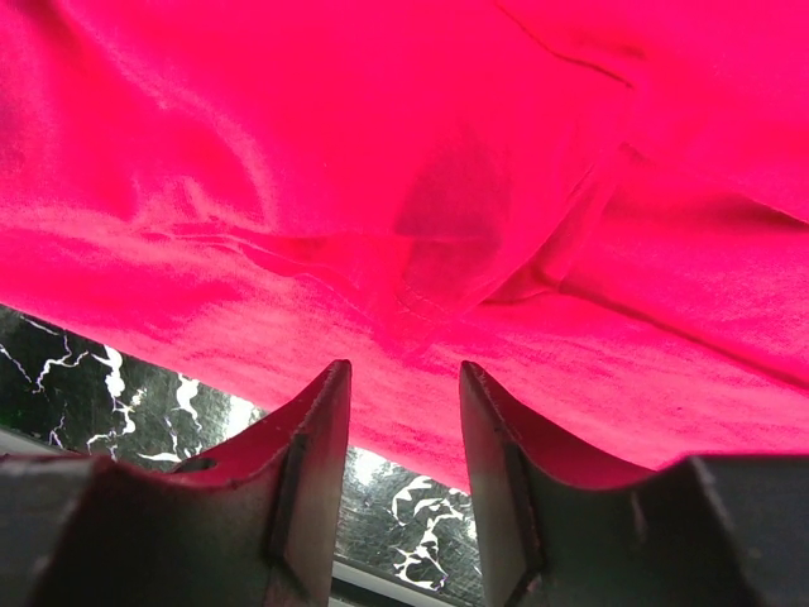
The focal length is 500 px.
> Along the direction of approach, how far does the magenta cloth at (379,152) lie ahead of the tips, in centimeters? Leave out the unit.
2.3
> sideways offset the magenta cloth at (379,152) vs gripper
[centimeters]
left: 0.5
